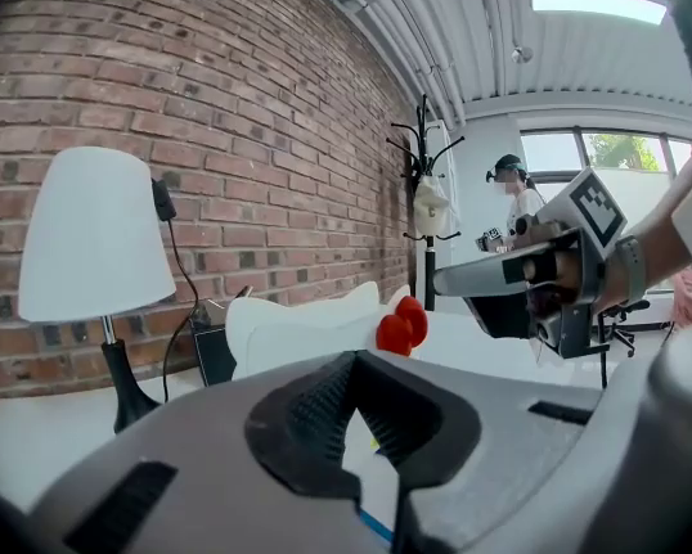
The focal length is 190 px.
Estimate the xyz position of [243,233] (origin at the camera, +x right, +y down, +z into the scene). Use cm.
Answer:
(-25.7, -10.6, 44.9)

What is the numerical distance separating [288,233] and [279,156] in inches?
9.26

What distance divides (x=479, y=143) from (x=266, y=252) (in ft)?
8.966

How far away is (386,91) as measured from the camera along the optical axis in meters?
1.020

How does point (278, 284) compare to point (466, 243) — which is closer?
point (278, 284)

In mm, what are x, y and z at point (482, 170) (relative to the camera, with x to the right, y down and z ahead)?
(1648, -1254, 1820)

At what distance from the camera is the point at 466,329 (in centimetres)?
55.2

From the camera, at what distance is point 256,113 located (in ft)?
1.343

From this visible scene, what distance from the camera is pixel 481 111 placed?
1.583 metres

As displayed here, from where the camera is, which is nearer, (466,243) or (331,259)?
(331,259)

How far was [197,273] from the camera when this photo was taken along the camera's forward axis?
14.65 inches

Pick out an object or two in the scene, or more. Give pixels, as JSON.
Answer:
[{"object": "pack", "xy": [304, 328]}]

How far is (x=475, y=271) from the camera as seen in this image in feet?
0.439

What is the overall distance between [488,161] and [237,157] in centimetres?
263.5

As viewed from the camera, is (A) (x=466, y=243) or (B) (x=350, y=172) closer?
(B) (x=350, y=172)

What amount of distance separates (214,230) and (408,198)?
1.308 metres

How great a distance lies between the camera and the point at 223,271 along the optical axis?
419 millimetres

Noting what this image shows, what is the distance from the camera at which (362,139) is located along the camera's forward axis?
81.9 centimetres
